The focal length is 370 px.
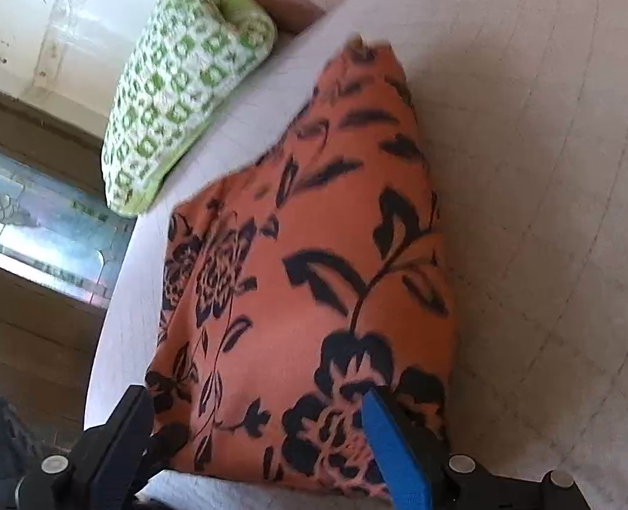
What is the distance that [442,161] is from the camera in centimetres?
21.6

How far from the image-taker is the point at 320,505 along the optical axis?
166mm

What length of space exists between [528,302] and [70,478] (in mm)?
172

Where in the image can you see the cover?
(579, 166)

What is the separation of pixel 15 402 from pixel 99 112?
102.3cm

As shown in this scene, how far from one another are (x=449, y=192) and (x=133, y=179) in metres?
0.628

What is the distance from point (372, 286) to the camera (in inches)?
5.57

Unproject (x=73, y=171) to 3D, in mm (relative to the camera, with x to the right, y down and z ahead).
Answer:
(-769, -291, 1004)

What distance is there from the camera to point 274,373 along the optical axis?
0.546 feet

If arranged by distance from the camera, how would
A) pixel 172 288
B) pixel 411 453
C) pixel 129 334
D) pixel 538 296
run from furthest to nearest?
pixel 129 334
pixel 172 288
pixel 538 296
pixel 411 453

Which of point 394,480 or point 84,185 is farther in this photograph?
point 84,185

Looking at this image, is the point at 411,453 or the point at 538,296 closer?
the point at 411,453

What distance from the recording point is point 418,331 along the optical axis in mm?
129

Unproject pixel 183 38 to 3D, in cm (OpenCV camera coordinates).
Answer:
(-20.0, -36.8, 51.7)

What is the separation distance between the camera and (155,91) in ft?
1.839

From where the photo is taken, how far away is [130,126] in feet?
1.981

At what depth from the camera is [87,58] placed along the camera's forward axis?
90.0 cm

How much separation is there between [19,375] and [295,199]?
42.26 inches
